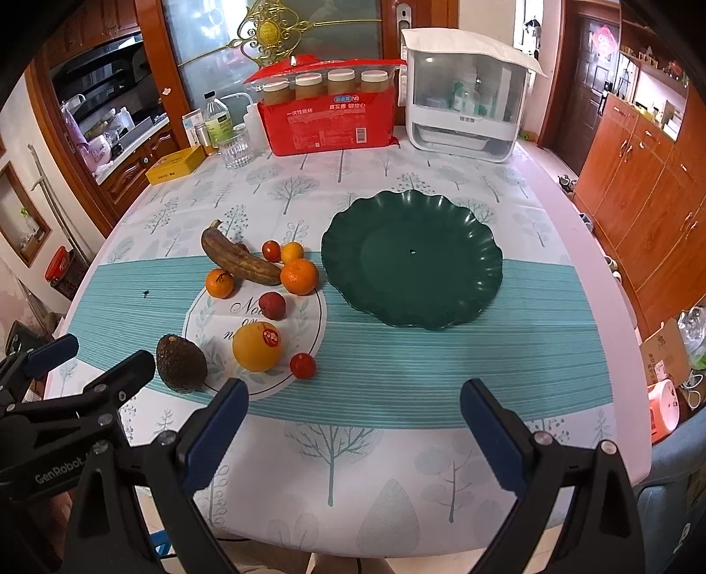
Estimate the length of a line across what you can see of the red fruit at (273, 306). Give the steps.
Real size ≈ 3.3 cm
Opposite edges: (258, 306), (286, 306)
Size in the image = 286 - 258 = 28 px
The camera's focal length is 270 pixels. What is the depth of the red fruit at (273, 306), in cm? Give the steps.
Depth = focal length × real size / size in the image = 270 × 3.3 / 28 = 31.8 cm
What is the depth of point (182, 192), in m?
0.526
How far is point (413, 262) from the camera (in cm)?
34.3
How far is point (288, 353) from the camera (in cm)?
29.6
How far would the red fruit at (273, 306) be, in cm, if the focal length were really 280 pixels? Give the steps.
Depth = focal length × real size / size in the image = 280 × 3.3 / 28 = 33.0 cm
